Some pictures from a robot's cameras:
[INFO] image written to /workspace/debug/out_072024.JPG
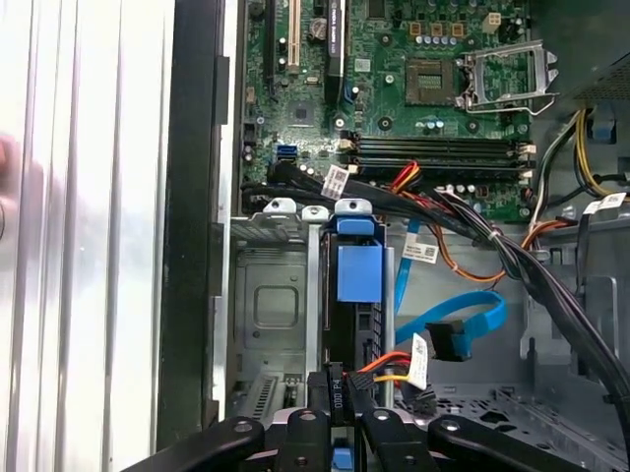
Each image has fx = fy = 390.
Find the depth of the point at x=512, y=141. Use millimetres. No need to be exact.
323 mm, roughly.
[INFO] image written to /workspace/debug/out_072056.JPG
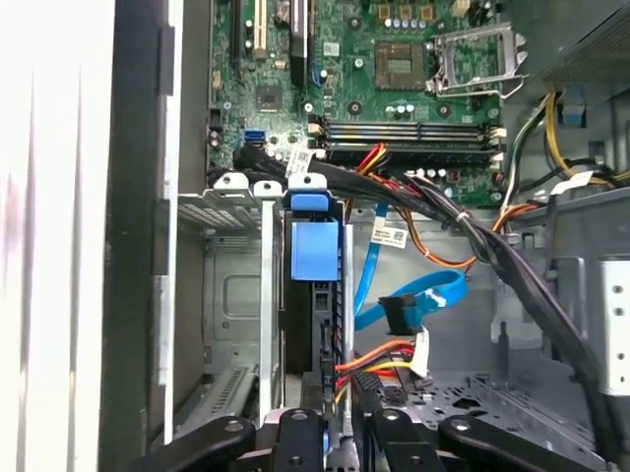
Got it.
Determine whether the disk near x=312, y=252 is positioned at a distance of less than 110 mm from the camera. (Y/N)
N.
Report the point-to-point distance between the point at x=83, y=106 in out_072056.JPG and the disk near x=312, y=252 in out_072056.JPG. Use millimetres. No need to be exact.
I'd say 282 mm.
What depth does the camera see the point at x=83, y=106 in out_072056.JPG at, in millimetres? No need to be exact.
335 mm, roughly.
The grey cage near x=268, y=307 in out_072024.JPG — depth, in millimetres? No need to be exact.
Close to 332 mm.
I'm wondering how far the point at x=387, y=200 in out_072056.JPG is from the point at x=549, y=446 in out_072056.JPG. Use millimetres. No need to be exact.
About 168 mm, straight-line.
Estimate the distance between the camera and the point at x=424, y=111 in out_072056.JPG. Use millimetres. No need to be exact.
Its depth is about 328 mm.
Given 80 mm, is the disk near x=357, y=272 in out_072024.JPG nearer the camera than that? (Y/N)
N.
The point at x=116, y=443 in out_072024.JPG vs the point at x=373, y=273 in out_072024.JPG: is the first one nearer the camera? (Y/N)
N.
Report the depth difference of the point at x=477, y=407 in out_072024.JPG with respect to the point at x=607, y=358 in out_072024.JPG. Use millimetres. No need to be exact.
Close to 97 mm.
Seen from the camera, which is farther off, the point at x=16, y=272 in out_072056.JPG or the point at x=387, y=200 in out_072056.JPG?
The point at x=16, y=272 in out_072056.JPG, by depth.
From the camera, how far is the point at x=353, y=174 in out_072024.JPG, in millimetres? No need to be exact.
It's about 312 mm away.
